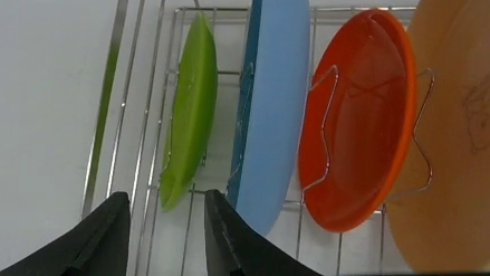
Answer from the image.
fingertips to the orange-red plate at column 374, row 32 - 8.4 inches
the pale yellow-orange plate at column 473, row 27 sideways correction - right 6.1 inches
the green plate at column 195, row 92 separation from fingertips - 6.1 inches
